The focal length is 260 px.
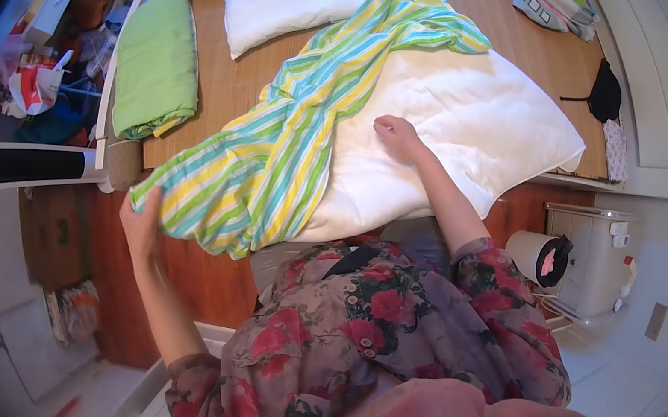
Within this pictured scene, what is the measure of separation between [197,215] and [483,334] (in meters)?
0.41

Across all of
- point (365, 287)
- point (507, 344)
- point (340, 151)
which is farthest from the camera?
point (340, 151)

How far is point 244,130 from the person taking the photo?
469 mm

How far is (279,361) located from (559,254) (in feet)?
3.77

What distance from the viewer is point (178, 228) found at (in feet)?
1.19

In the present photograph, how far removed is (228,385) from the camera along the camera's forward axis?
200 millimetres

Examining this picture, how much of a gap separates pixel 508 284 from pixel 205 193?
44.9cm

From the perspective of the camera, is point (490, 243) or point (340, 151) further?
point (340, 151)

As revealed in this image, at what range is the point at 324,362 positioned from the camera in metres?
0.23

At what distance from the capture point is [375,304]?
302 mm

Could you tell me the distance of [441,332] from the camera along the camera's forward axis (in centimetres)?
22.3

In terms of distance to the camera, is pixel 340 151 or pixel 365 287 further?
pixel 340 151

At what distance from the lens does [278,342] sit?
0.805ft

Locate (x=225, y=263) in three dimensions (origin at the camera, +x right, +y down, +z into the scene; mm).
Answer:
(-487, 240, 1087)

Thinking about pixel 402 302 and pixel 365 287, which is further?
pixel 365 287

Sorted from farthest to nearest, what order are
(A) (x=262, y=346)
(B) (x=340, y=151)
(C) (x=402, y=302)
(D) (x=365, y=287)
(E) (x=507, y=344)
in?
(B) (x=340, y=151), (D) (x=365, y=287), (C) (x=402, y=302), (A) (x=262, y=346), (E) (x=507, y=344)

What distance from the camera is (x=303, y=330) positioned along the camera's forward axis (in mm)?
279

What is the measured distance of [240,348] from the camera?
0.824 feet

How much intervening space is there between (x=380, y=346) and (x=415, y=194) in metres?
0.33

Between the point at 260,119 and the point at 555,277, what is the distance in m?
1.21

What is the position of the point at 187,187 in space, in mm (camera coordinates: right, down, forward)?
(-223, -33, 356)

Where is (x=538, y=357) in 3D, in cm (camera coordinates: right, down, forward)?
(18.8, 13.7, 15.8)

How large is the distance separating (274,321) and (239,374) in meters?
0.08
